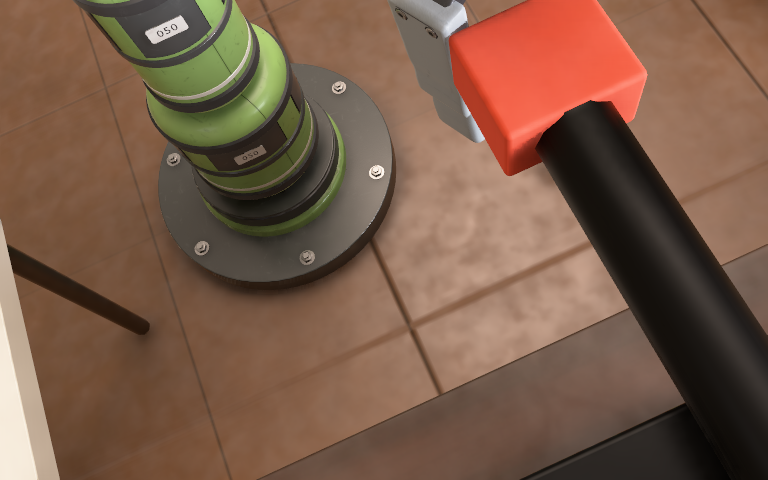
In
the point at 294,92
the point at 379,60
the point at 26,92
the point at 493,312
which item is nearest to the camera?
the point at 294,92

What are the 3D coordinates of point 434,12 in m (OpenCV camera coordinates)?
(0.015, -0.067, 0.217)

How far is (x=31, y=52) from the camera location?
1.505 metres

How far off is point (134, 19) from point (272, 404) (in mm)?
639

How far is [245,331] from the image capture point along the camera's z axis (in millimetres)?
1219

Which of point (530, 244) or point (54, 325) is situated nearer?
point (530, 244)

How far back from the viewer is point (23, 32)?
152.8cm

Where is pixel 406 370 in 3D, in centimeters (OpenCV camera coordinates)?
(3.5, 20.6, 115.5)

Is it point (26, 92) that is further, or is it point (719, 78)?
point (26, 92)

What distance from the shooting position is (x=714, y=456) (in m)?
0.186

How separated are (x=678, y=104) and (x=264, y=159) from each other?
2.316 feet

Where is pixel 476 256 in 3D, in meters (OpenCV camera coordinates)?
(0.152, 0.027, 1.203)

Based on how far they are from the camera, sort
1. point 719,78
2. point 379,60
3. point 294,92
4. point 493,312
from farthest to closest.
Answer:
point 379,60 → point 719,78 → point 493,312 → point 294,92

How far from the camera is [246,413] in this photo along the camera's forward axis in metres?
1.170

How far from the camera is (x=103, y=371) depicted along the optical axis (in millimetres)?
1234

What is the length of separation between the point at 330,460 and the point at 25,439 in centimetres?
48.0

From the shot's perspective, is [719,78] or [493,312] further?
[719,78]

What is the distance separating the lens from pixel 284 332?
1.208 metres

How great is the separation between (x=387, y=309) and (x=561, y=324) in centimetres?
27.6

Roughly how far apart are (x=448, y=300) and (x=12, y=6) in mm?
1137

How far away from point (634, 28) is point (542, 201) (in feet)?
1.223

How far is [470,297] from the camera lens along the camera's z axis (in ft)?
3.872

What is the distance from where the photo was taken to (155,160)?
4.481 feet
